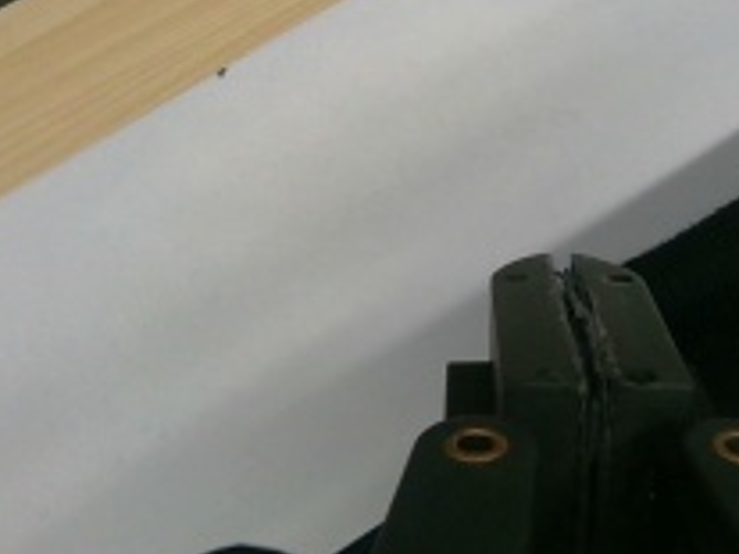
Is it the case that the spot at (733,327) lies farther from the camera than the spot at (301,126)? Nope.
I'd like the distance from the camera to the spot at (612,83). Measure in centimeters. 22.0 cm.
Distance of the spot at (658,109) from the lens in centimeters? 21.4 cm.
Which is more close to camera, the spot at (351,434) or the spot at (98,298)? The spot at (351,434).
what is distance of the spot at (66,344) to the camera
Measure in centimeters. 22.4 cm.
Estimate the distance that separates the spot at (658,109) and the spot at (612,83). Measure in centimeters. 1.6 cm.
